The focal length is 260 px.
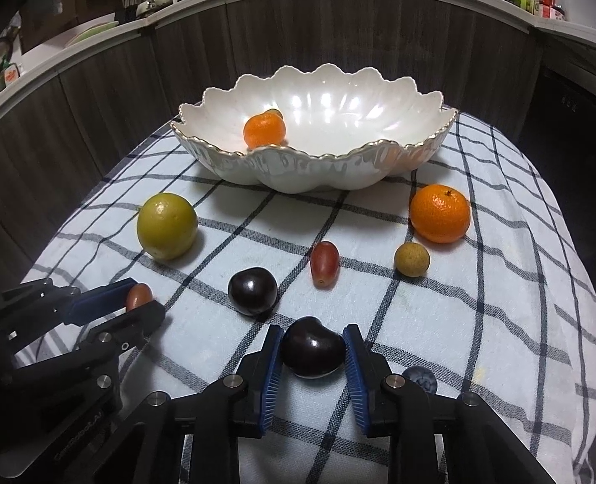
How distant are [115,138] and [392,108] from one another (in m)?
0.95

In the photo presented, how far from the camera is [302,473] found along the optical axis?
8.4cm

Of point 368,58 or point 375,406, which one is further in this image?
point 368,58

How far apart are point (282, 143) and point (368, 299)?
20.2 cm

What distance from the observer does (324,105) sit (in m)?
0.33

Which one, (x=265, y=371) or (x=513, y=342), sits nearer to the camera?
(x=265, y=371)

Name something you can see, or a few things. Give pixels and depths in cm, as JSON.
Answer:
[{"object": "checked cloth", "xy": [498, 309], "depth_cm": 12.5}, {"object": "bowl", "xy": [309, 171], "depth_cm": 15.8}, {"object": "dark plum", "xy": [312, 348], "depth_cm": 10.2}]

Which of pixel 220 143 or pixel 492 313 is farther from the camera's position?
pixel 220 143

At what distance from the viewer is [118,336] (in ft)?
0.33

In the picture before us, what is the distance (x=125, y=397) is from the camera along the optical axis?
0.11m

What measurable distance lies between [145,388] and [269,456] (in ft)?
0.27

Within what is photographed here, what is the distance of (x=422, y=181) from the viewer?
0.721ft

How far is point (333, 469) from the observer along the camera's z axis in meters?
0.08

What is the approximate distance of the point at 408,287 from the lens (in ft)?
0.49

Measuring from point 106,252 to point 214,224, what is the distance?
11.2cm

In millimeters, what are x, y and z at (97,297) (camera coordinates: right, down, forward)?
(-122, 30, 120)

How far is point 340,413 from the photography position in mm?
103

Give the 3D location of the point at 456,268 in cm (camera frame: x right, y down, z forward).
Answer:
(10.8, 1.6, 15.2)
